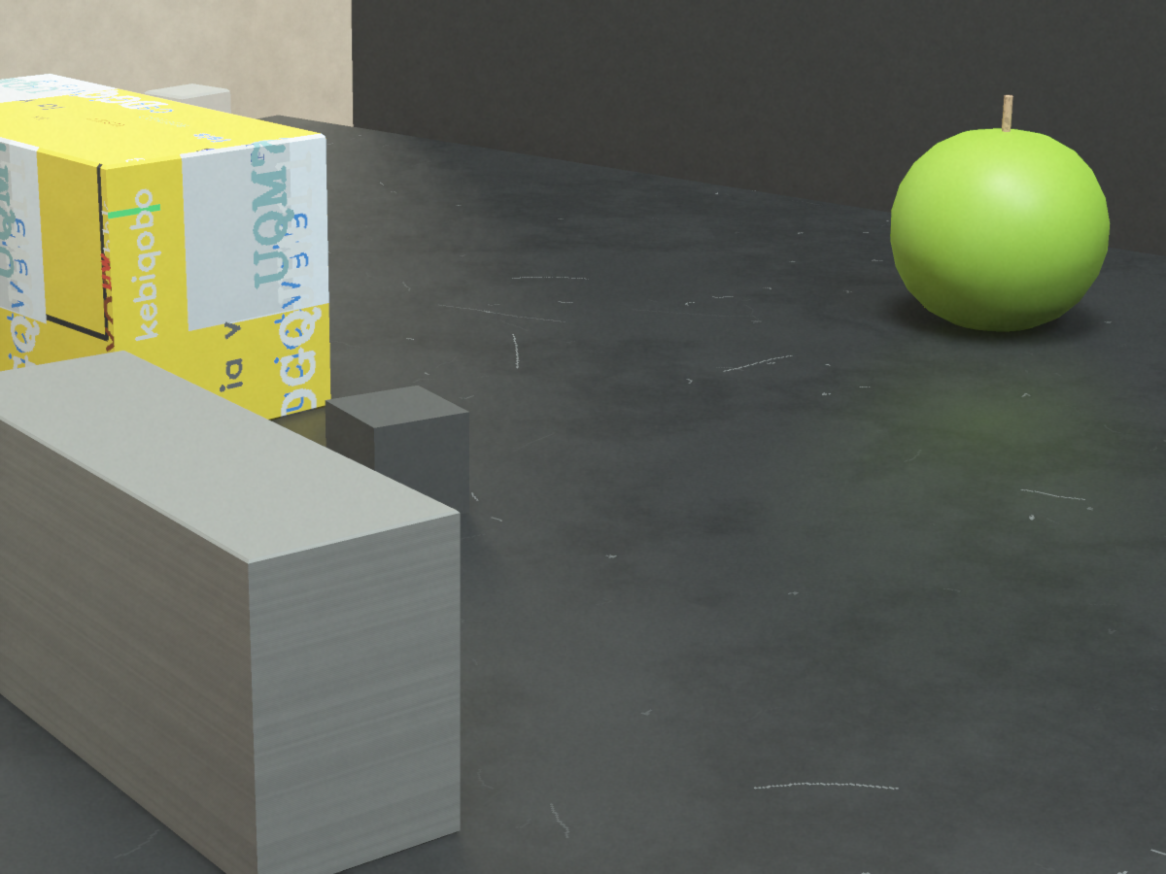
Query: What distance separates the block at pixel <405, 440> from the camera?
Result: 19.3 inches
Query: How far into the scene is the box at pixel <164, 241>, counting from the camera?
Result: 20.9 inches
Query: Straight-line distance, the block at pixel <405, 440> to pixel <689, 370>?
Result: 5.7 inches
